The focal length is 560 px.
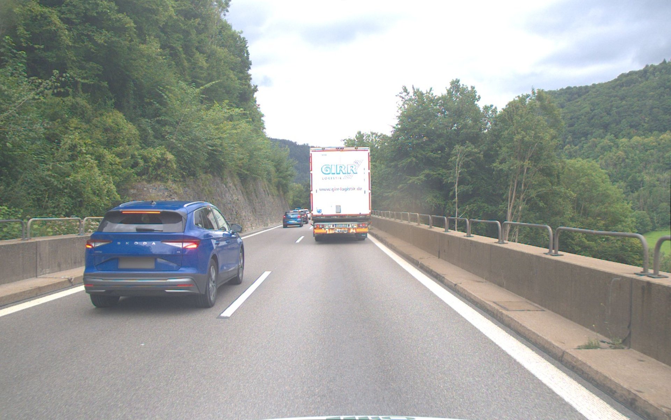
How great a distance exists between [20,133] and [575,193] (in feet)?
225

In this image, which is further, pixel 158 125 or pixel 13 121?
pixel 158 125

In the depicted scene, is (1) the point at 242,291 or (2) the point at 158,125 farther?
(2) the point at 158,125

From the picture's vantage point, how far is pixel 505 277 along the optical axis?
9.98m

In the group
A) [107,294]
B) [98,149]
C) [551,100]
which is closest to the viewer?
[107,294]

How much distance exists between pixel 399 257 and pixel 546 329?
10861 mm

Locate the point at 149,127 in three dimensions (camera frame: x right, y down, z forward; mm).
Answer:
(-8755, -3430, 25853)

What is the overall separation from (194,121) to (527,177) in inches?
2105

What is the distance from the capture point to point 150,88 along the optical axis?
2951cm

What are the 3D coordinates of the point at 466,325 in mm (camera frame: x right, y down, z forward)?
(1641, 1484, 7381)

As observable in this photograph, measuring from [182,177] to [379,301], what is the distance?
20.6 metres

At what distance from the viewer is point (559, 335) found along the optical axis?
6.26m

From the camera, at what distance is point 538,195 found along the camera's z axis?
77.4m

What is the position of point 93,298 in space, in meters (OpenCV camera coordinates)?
(-3.03, 1.06, 6.90)

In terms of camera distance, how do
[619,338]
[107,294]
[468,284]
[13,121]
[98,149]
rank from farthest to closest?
1. [98,149]
2. [13,121]
3. [468,284]
4. [107,294]
5. [619,338]

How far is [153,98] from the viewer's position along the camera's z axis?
97.3 feet

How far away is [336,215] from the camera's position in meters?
23.2

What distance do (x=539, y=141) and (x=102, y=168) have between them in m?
56.7

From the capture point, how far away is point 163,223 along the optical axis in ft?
23.5

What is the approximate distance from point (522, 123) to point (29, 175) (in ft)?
193

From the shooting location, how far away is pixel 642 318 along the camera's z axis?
5623 mm

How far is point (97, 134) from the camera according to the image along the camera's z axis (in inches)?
891

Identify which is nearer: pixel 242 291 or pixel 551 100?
pixel 242 291
